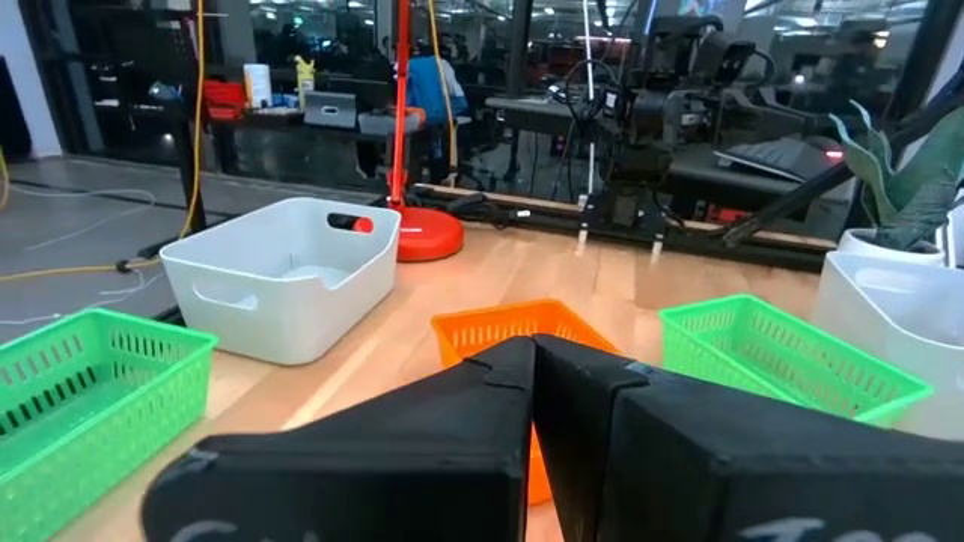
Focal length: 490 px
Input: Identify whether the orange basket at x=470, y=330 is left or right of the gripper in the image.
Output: Left.
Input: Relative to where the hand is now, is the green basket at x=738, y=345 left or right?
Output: Right.
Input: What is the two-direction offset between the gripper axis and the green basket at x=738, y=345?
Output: Right: 22.2 cm, down: 15.8 cm.
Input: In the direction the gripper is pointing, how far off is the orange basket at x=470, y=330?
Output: About 24.1 cm.
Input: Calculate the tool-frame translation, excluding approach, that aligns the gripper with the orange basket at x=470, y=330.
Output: Left: 2.3 cm, down: 11.2 cm.
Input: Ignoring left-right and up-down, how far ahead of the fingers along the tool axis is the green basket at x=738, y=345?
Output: About 30.3 cm.
